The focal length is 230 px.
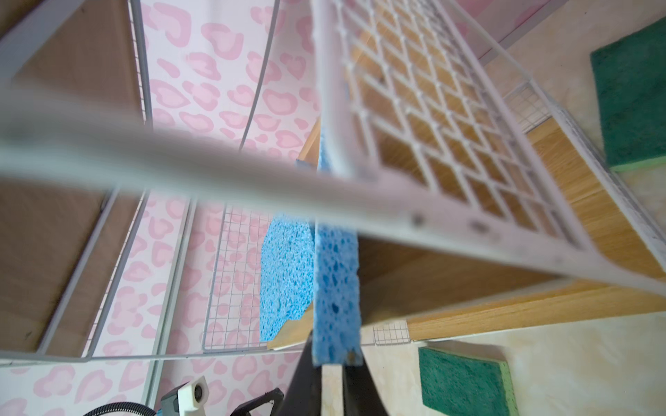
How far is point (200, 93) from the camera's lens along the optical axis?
481mm

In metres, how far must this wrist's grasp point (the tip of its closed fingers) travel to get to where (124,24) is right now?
0.236

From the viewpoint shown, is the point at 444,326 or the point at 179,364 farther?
the point at 179,364

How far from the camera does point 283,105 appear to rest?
499mm

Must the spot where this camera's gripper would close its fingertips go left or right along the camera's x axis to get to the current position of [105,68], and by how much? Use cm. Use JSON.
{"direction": "left", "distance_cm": 15.1}

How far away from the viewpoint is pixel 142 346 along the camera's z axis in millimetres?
605

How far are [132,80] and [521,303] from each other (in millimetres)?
436

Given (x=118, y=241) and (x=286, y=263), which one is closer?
(x=286, y=263)

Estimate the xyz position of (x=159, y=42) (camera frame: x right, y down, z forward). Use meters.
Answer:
(-0.285, -0.259, 0.387)

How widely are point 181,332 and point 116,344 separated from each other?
0.455 ft

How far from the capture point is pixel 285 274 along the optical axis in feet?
0.755

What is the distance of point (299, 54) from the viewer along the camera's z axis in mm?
395

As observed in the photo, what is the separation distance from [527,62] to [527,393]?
0.378 metres

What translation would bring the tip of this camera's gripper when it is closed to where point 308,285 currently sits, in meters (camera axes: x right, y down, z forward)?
(-0.017, 0.004, 0.085)

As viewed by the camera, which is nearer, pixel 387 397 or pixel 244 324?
pixel 387 397

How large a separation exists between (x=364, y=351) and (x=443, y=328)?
21.3 cm

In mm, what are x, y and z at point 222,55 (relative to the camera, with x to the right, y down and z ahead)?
(-188, -248, 404)

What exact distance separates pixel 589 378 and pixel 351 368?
29.5 centimetres

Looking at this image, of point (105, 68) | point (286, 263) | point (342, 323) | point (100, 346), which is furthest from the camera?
point (100, 346)

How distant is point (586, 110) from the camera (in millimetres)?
249

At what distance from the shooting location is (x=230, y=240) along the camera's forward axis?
0.768 m

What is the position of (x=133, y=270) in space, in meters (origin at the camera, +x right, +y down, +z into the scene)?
(-0.538, 0.157, 0.634)

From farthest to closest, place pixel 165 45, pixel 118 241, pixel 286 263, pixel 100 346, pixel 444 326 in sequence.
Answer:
pixel 100 346 → pixel 165 45 → pixel 444 326 → pixel 118 241 → pixel 286 263

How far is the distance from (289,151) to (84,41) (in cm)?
52.5

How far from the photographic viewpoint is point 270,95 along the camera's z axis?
0.475 meters

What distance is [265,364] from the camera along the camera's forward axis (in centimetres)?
73.2

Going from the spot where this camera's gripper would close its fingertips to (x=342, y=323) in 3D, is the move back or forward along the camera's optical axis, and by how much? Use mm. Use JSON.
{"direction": "back", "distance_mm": 23}
